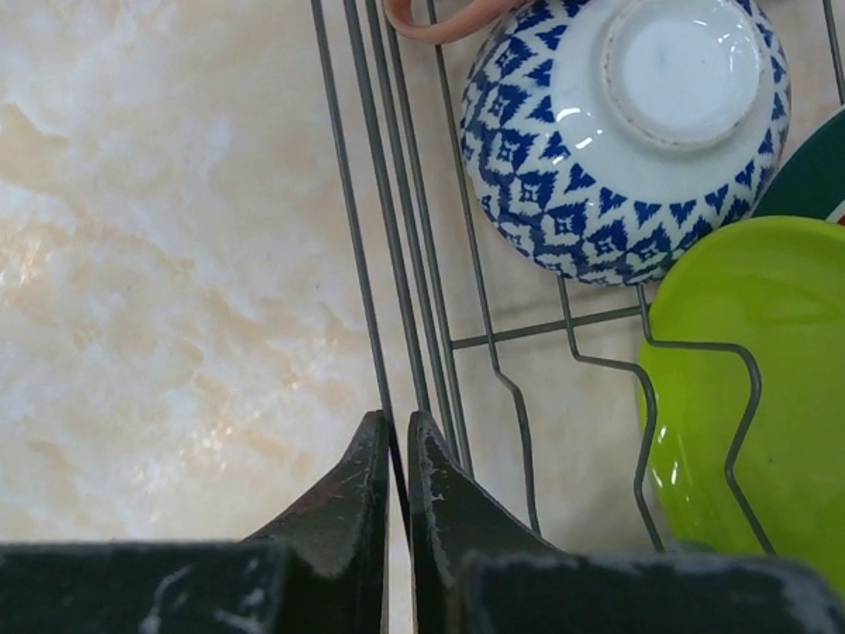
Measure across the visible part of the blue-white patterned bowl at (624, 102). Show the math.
Actual span ≈ 10.2 cm
Edge pixels: (461, 142), (783, 142)
Apparent span = 783 − 461 = 322 px
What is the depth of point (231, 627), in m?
0.031
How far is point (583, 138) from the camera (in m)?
0.181
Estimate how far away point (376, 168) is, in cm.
25.0
